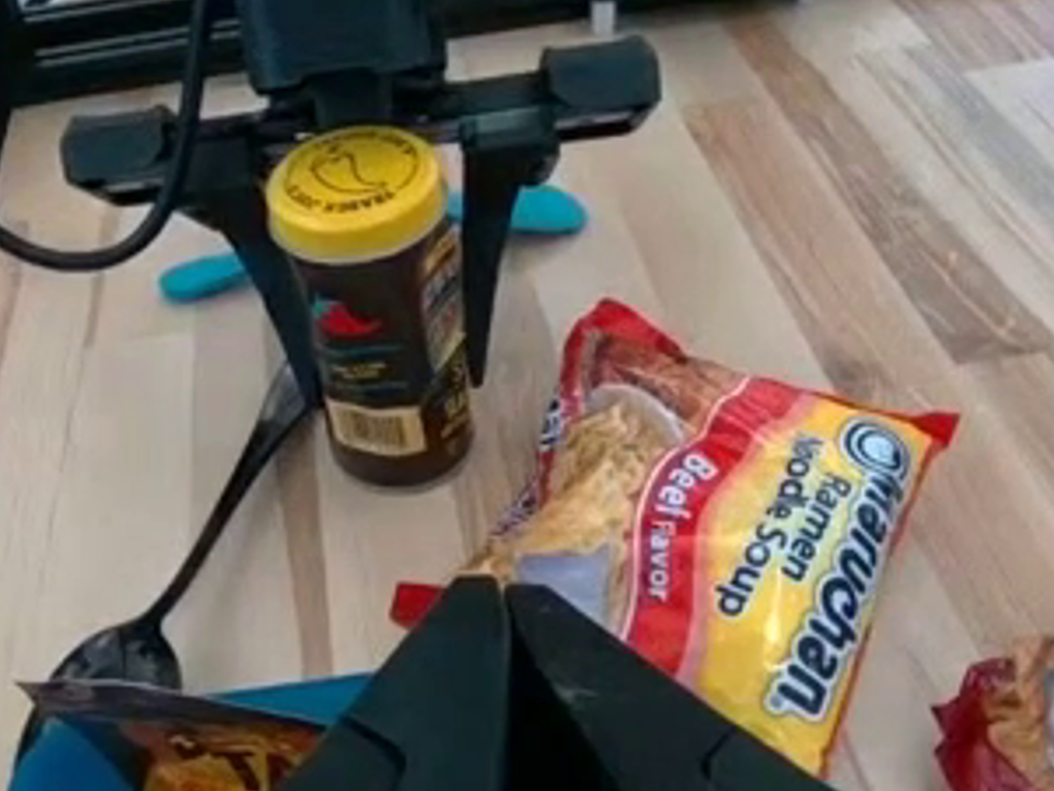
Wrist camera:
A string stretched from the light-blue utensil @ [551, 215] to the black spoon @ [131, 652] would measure 25.0 centimeters.
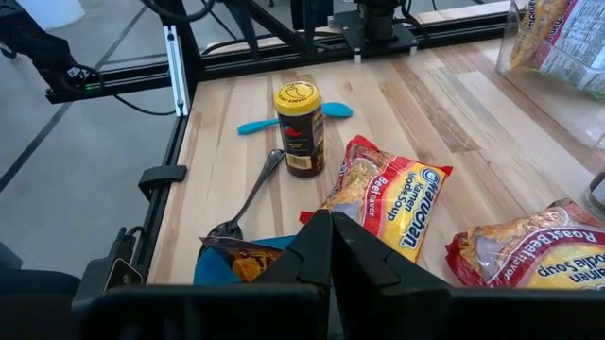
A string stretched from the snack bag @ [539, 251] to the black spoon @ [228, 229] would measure 27.1 centimeters.
